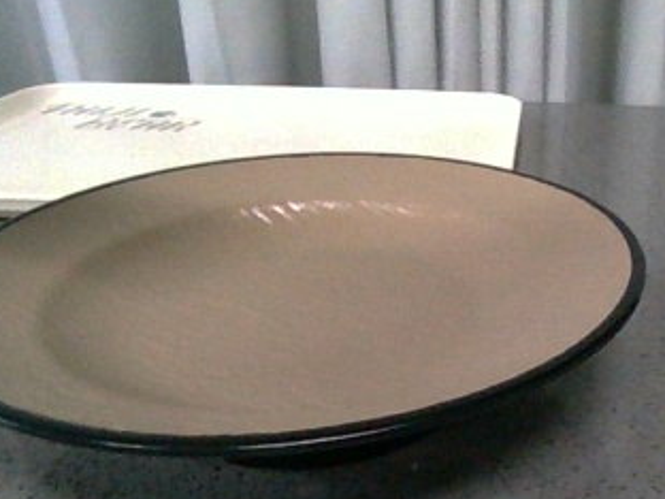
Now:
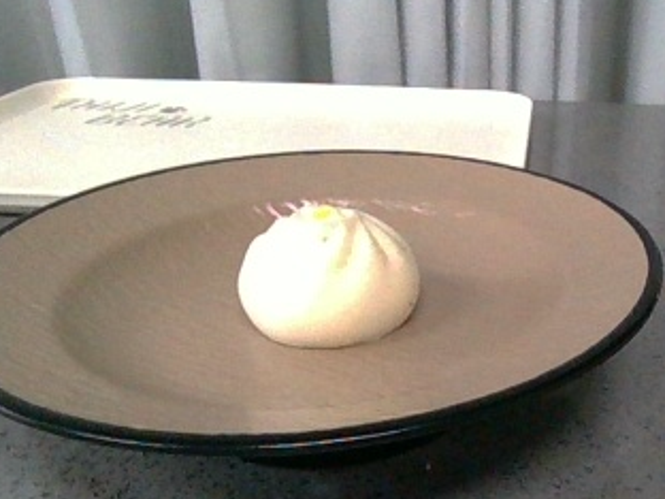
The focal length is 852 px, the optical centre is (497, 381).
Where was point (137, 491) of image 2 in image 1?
[122, 494]
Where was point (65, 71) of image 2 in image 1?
[54, 76]
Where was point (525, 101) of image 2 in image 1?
[514, 102]
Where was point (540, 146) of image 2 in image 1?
[529, 147]
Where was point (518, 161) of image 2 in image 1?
[507, 162]
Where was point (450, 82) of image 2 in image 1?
[440, 84]
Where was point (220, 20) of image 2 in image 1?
[209, 23]
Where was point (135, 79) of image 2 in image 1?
[124, 84]
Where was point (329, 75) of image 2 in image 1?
[318, 78]
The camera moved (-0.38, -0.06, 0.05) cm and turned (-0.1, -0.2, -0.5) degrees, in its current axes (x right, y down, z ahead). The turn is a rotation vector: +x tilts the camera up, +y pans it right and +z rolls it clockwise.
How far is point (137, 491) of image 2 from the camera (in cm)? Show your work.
Match in image 1: (122, 494)
Lens distortion: small
With the camera's turn undone = (122, 494) rotated by (0.1, 0.2, 0.5) degrees = (125, 489)
Disparity in x = 125 − 137 = -12 px
Pixels from centre = 125 − 497 = -372 px
Depth = (focal length × move right − pixels from centre × move ahead) ÷ disparity = (852 × (-0.38) − (-372) × 0.05) ÷ (-12) = (-323.76 − (-18.6)) ÷ (-12) = -305.16 ÷ (-12) = 25.4 cm
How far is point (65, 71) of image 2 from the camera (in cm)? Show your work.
Match in image 1: (54, 76)
Lens distortion: small
With the camera's turn undone = (54, 76) rotated by (0.1, 0.2, 0.5) degrees = (60, 71)
Disparity in x = 60 − 65 = -5 px, too small to triangulate
Depth by eye ≈ 72.2 cm
